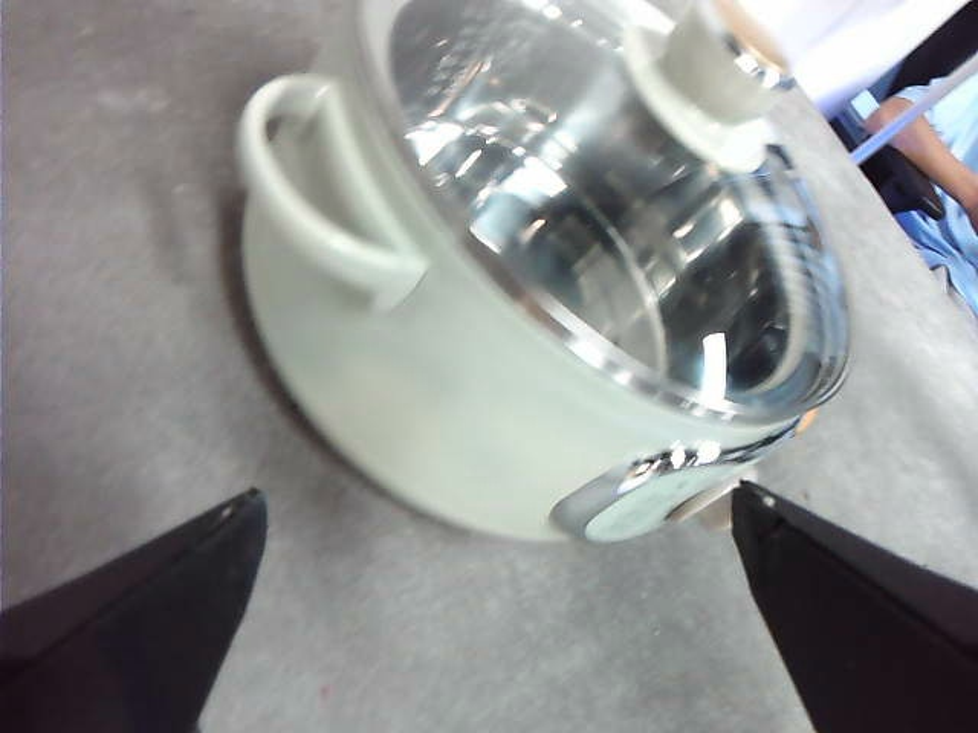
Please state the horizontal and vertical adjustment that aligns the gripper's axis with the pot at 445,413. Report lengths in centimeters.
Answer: Move 1.8 cm left and 2.3 cm down.
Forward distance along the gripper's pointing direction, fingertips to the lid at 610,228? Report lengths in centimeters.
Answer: 28.3 cm in the pointing direction.
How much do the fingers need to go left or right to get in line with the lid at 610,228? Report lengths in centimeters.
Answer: 6.2 cm right, approximately.
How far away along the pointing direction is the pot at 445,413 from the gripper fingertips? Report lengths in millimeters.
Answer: That'd be 95 mm.
